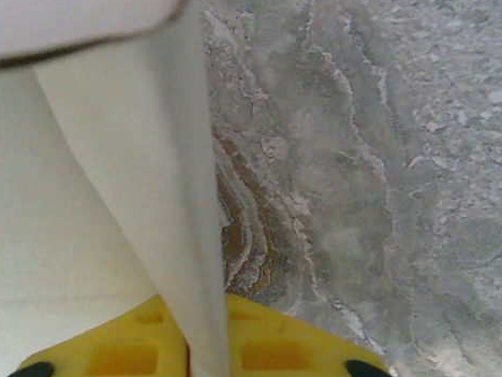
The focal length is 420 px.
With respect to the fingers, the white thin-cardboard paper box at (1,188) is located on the left.
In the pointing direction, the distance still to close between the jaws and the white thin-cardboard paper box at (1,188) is 0.036 m.
